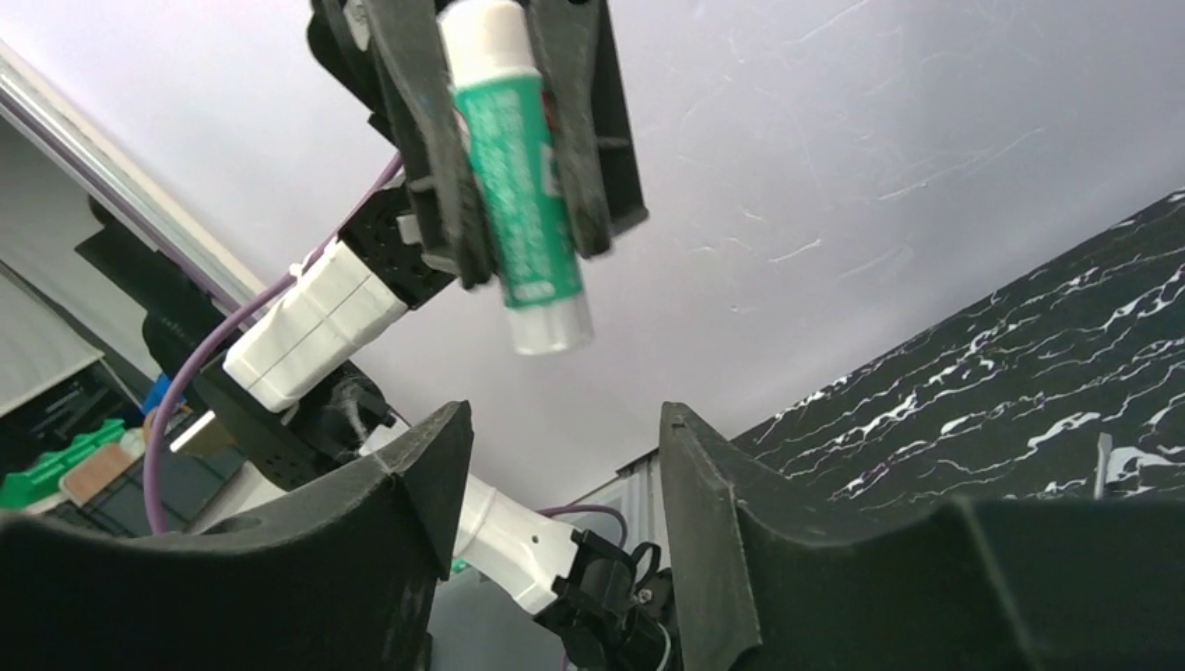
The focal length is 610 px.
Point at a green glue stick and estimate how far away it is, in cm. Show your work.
Position in the image: (520, 168)
Endpoints: (477, 184), (556, 165)
Size in the image = √((556 - 477)² + (184 - 165)²) = 81 px
Physical size ≈ 1.7 cm
Distance from the camera = focal length · physical size / size in the image = 610 · 1.7 / 81 = 12.8 cm
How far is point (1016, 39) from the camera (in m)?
0.574
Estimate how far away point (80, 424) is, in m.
2.552
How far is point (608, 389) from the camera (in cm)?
78.4
